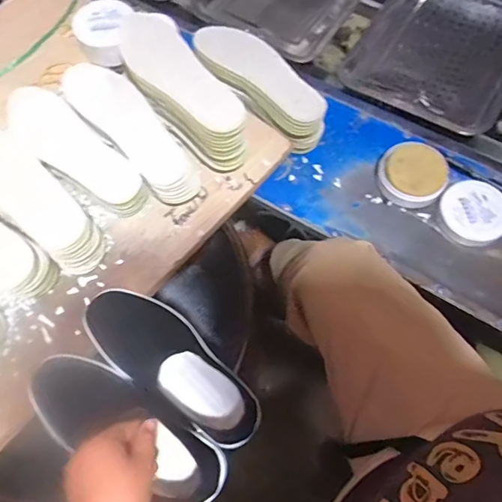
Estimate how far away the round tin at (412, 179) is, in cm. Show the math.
Opposite edges: (375, 173), (449, 173)
True size ~ 11.9 cm
Size in the image = 449 - 375 = 74 px
Focal length ~ 450 px
Depth = focal length * true size / size in the image = 450 * 11.9 / 74 = 72.4 cm
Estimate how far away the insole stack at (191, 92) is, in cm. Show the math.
Opposite edges: (123, 20), (245, 157)
True size ~ 28.5 cm
Size in the image = sqrt((245 - 123)**2 + (157 - 20)**2) = 183 px
Depth = focal length * true size / size in the image = 450 * 28.5 / 183 = 70.1 cm
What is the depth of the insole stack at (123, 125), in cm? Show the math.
Opposite edges: (74, 65), (196, 196)
True size ~ 27.4 cm
Size in the image = sqrt((196 - 74)**2 + (196 - 65)**2) = 179 px
Depth = focal length * true size / size in the image = 450 * 27.4 / 179 = 68.9 cm
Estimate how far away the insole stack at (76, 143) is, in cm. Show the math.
Opposite edges: (12, 93), (139, 211)
True size ~ 25.6 cm
Size in the image = sqrt((139 - 12)**2 + (211 - 93)**2) = 173 px
Depth = focal length * true size / size in the image = 450 * 25.6 / 173 = 66.6 cm
